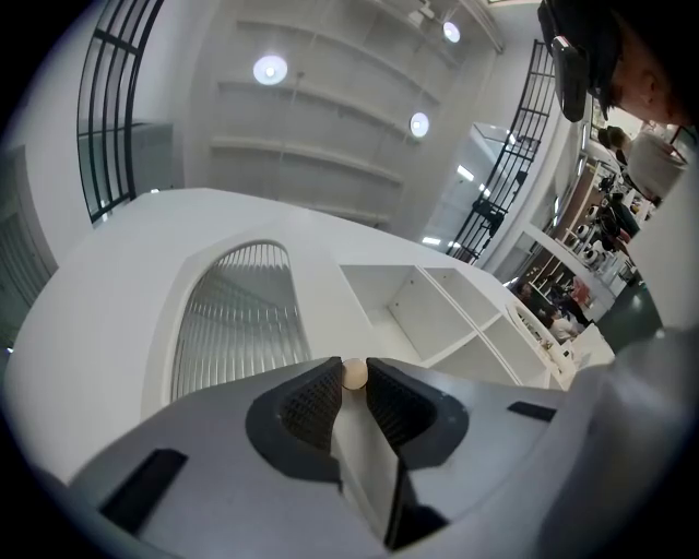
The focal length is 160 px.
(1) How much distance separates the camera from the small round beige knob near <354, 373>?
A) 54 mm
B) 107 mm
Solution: B)
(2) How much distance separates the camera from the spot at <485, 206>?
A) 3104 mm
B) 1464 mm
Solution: A)
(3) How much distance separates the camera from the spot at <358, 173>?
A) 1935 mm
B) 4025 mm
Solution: B)
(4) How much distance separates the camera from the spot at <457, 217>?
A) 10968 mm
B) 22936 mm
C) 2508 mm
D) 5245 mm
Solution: D)
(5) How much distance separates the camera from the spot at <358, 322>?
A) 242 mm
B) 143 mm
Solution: B)
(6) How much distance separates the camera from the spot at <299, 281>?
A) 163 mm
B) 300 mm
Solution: A)
